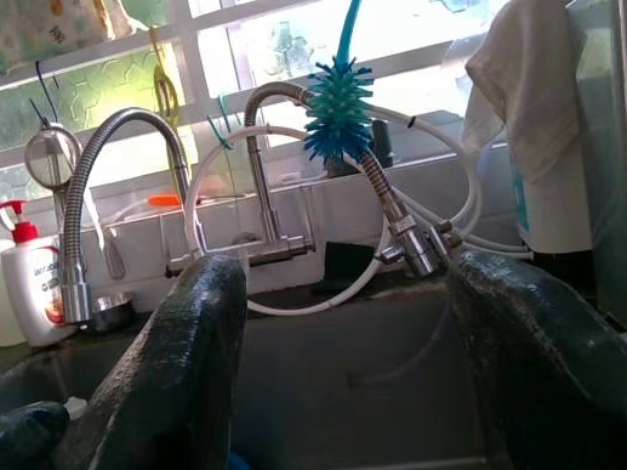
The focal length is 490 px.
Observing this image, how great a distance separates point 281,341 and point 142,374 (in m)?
0.533

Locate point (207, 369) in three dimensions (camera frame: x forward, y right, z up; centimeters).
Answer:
(6.5, -1.4, -1.8)

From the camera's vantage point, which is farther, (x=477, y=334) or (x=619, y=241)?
(x=619, y=241)

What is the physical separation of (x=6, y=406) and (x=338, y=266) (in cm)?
41.9

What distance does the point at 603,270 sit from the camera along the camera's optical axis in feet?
1.174

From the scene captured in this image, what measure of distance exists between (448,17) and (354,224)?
0.899 ft

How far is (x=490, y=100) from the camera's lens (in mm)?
500

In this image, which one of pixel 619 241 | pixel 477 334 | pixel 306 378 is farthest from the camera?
pixel 306 378

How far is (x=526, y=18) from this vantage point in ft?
1.406

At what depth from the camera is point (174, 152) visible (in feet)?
1.920

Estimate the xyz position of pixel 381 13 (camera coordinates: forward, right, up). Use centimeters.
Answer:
(60.3, 8.3, 27.3)

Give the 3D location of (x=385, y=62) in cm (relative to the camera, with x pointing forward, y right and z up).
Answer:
(59.8, 8.7, 21.1)

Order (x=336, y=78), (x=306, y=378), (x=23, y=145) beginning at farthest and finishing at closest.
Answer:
1. (x=23, y=145)
2. (x=306, y=378)
3. (x=336, y=78)

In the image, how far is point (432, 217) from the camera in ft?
1.732

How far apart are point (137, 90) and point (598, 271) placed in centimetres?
56.5

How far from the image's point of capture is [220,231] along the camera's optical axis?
0.630 m

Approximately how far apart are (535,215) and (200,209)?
0.391 metres

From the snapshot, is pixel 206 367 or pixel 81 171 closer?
pixel 206 367

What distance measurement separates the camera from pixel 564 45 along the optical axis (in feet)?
1.328

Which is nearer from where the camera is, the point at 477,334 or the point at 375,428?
the point at 477,334

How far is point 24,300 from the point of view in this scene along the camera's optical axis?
599 mm

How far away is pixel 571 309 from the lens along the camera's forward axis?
0.232 feet

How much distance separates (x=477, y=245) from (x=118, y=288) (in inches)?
18.28
